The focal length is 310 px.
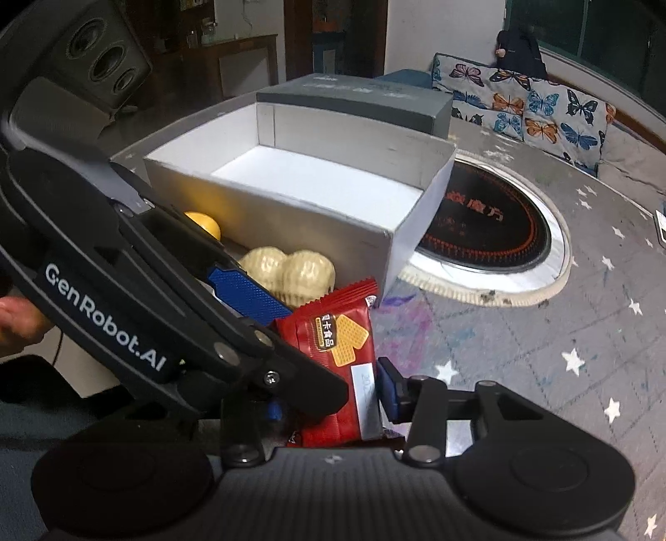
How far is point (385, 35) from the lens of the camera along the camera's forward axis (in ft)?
5.167

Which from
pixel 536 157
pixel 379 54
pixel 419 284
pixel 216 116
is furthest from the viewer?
pixel 379 54

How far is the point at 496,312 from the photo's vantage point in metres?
0.211

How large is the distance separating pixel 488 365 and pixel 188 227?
0.644 ft

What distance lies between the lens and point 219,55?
5.114 feet

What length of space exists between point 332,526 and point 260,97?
19.59 inches

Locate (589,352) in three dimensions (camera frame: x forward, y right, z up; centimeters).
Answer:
(18.1, 20.8, -5.4)

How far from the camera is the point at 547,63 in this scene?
56.16 inches

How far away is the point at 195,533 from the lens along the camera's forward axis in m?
0.031

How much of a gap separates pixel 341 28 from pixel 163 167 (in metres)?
3.750

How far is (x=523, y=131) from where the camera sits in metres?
1.329

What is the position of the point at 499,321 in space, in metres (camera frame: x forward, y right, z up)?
(0.205, 0.124, -0.026)

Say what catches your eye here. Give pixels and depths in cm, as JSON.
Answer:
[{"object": "round black inset", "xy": [491, 220], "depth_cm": 29.8}, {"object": "packet", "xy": [337, 354], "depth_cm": 13.3}, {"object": "grey lid", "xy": [354, 103], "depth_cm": 35.2}]

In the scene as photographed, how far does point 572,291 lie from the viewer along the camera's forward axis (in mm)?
224

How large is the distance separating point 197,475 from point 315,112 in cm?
36.9

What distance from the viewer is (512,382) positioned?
172 millimetres

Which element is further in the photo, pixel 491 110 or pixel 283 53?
pixel 283 53

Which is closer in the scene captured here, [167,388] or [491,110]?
[167,388]
